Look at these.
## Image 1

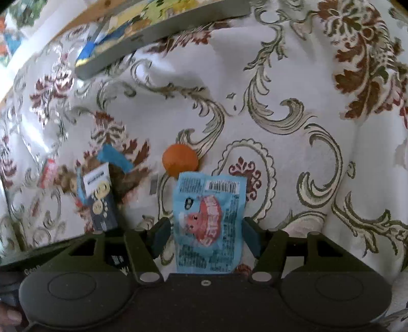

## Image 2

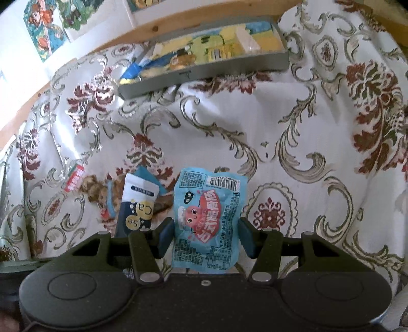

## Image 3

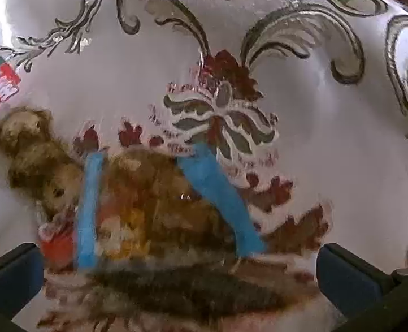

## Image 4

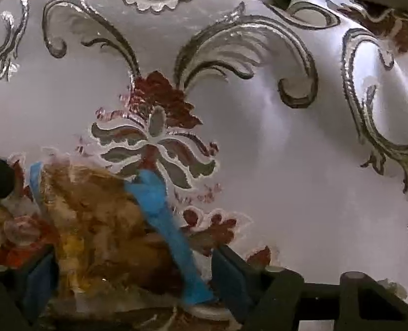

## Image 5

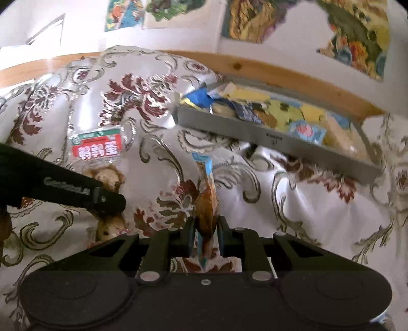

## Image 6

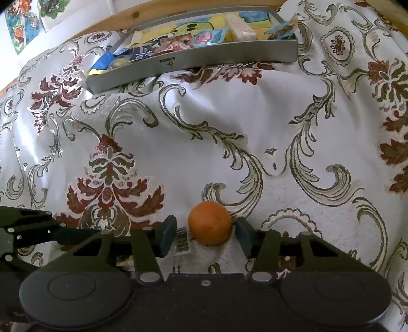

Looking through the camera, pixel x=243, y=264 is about 0.13 m away.
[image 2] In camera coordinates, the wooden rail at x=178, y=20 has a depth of 0.41 m.
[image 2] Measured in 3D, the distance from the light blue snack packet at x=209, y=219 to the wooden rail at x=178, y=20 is 0.55 m.
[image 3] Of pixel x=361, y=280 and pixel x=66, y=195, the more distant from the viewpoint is pixel x=66, y=195.
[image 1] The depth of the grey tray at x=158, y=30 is 0.23 m.
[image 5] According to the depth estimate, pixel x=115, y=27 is 0.56 m from the camera.
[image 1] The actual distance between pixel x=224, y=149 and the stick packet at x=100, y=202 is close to 0.15 m.
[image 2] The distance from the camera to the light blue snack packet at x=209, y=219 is 0.14 m.
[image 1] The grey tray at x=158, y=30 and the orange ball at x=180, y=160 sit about 0.22 m from each other.
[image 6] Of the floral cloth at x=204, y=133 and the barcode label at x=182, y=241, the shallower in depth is the barcode label.
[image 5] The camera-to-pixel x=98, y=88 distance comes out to 0.29 m.
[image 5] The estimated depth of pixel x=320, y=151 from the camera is 0.23 m.
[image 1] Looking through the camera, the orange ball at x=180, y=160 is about 0.19 m away.
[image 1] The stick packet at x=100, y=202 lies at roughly 0.19 m from the camera.
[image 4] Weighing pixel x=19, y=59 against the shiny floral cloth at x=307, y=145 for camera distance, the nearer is the shiny floral cloth at x=307, y=145.
